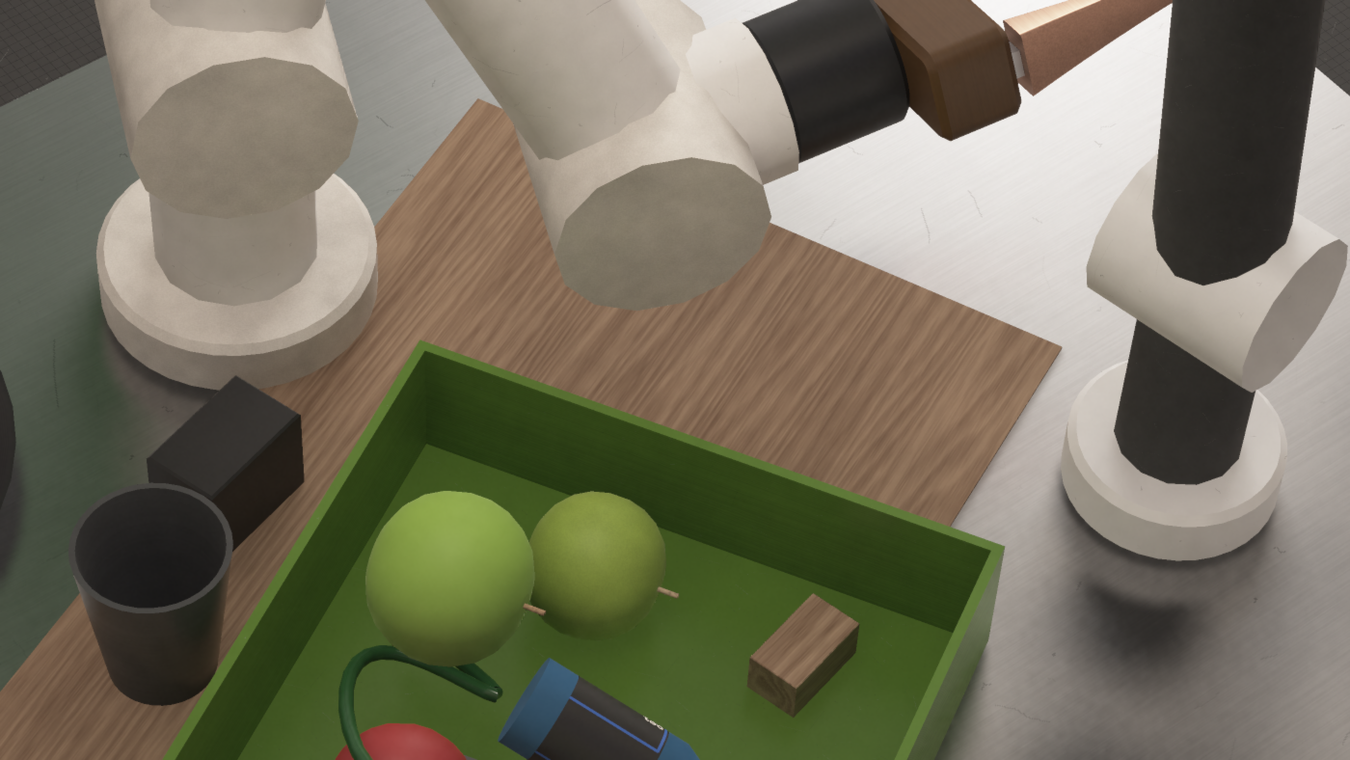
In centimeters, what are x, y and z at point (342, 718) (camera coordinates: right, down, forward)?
(-14.6, 14.8, 168.5)

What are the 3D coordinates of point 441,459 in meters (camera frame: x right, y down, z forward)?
(-0.115, 0.039, 1.896)

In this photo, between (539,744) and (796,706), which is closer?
(539,744)

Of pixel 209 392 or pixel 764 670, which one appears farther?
pixel 209 392

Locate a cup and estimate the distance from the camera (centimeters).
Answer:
(149, 570), 180.6 centimeters

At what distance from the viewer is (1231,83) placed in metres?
1.627

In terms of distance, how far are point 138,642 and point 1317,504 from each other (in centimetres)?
58.8

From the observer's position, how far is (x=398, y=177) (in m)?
2.021

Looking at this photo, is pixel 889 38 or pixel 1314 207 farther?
pixel 1314 207

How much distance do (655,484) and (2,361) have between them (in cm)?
34.3

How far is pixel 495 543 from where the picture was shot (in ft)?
5.654

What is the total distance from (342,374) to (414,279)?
0.073 m

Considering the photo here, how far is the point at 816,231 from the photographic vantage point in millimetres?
2009

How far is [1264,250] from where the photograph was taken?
1732 millimetres

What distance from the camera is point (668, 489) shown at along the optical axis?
184.9 centimetres

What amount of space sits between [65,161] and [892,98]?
0.450m

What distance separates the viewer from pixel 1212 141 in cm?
166.3

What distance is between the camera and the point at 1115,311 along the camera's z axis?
1982mm
